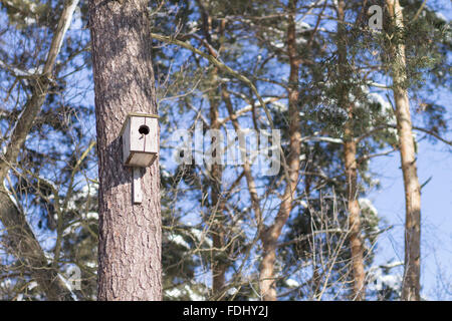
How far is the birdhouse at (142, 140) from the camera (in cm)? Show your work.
Edges: (139, 113), (139, 167)
True size ≈ 29.1 cm
Size in the image = 167 − 113 = 54 px
Focal length ≈ 1330 px
Depth = focal length × true size ÷ size in the image = 1330 × 29.1 ÷ 54 = 716.7 cm
